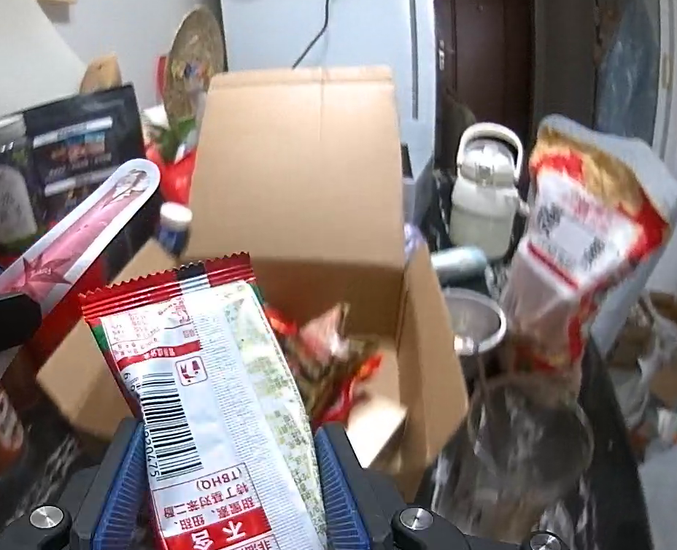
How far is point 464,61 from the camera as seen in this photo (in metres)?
3.407

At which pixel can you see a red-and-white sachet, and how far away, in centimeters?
(235,435), 10.8 centimeters

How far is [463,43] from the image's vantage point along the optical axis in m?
3.335

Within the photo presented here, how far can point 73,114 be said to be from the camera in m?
0.383

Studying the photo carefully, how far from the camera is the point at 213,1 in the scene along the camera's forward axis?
1.053 meters

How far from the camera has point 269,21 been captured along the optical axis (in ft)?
3.118

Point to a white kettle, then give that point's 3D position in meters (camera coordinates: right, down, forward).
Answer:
(486, 194), at (0.211, -0.113, 0.601)

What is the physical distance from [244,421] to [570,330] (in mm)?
339

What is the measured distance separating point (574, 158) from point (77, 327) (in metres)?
0.449

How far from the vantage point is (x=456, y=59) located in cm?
341.6

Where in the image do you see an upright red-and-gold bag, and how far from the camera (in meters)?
(585, 230), 0.351 meters

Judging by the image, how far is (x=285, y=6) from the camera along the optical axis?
0.925m

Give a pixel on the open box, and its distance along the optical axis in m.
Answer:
[300, 252], 0.447 m

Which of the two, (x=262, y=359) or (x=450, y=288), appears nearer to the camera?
(x=262, y=359)

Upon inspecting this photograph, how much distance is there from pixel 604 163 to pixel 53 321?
0.508 meters

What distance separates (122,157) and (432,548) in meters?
0.457

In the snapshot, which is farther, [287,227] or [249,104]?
[249,104]

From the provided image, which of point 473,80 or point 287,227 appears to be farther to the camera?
point 473,80

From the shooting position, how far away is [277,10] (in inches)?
36.75

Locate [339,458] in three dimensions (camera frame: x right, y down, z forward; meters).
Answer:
(0.002, 0.041, 0.097)

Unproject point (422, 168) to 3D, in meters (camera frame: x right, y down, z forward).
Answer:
(0.137, -0.167, 0.693)

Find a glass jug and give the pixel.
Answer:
[512, 456]
